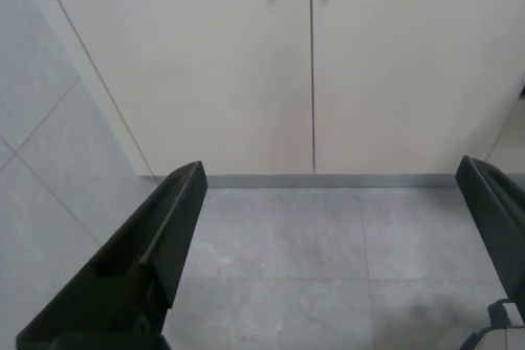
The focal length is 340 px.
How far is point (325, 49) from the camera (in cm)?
61.2
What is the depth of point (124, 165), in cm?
82.0
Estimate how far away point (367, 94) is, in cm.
68.8
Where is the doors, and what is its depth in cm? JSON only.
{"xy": [305, 77], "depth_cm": 65.7}
